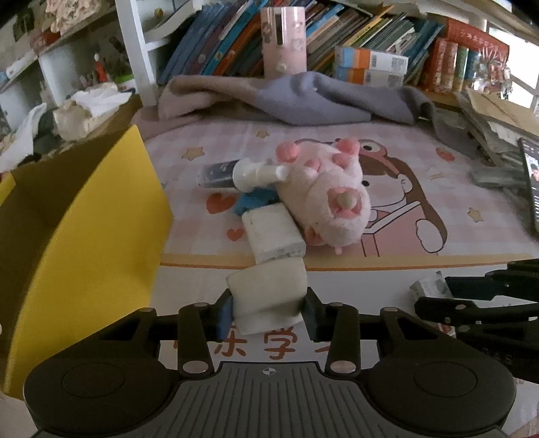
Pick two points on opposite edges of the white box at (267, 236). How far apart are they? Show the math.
Real size ≈ 4.3 cm
Edges: (248, 242), (297, 227)
Apparent size = √((297 − 248)² + (242 − 227)²) = 51 px
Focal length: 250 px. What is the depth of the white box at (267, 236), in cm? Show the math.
Depth = focal length × real size ÷ apparent size = 250 × 4.3 ÷ 51 = 21.1 cm
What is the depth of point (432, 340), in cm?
6.3
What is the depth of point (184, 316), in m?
0.09
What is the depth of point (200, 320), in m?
0.09
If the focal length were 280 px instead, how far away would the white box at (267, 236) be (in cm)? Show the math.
Depth = focal length × real size ÷ apparent size = 280 × 4.3 ÷ 51 = 23.6 cm
